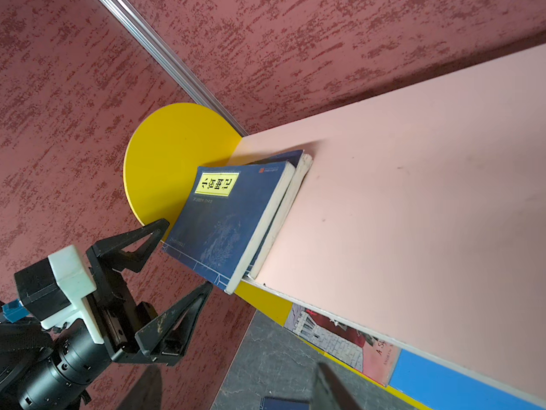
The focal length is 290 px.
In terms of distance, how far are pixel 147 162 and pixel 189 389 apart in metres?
0.635

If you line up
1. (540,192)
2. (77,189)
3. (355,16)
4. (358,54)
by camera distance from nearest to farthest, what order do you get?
(540,192)
(355,16)
(358,54)
(77,189)

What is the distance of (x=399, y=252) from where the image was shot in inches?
7.53

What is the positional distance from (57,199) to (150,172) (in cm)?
33.3

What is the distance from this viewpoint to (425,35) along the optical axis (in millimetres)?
453

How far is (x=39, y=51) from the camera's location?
0.538m

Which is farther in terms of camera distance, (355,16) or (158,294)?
(158,294)

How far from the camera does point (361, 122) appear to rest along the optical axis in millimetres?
294

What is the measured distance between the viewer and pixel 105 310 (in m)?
0.258

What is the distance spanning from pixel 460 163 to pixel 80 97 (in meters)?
0.687

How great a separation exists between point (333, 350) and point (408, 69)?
42.8 centimetres

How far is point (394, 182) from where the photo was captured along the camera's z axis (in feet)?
0.742

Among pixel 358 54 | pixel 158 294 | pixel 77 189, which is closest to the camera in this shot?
pixel 358 54

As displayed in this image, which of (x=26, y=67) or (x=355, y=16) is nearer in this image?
(x=355, y=16)

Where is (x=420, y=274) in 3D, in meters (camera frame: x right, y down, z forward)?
(0.081, 0.037, 0.176)

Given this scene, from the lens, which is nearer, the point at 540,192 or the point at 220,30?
the point at 540,192

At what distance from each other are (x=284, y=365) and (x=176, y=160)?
51.2 cm

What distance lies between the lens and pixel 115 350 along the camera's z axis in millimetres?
236

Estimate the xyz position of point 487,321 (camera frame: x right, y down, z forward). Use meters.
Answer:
(0.095, 0.050, 0.145)

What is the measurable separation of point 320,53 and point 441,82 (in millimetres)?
332

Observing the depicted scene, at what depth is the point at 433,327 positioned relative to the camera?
0.510 ft

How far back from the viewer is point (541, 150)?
0.580 ft

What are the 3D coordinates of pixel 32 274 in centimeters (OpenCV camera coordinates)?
(-17.6, 4.8, 18.8)
